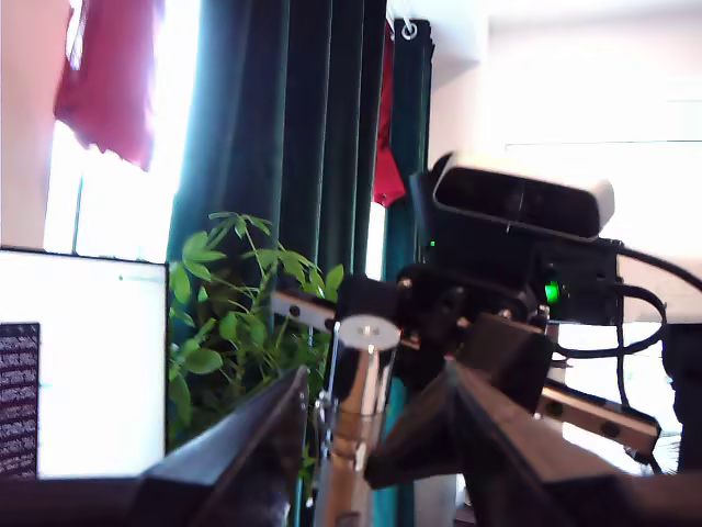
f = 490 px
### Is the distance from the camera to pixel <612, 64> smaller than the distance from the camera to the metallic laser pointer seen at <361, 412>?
Nope

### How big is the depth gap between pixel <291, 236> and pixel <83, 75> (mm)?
~464 mm

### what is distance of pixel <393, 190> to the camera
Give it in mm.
~2074 mm

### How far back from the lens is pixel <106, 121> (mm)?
~680 mm

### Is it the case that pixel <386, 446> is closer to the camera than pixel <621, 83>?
Yep

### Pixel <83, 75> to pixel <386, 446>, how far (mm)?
~717 mm

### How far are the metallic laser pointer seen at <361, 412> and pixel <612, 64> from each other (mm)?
~2719 mm

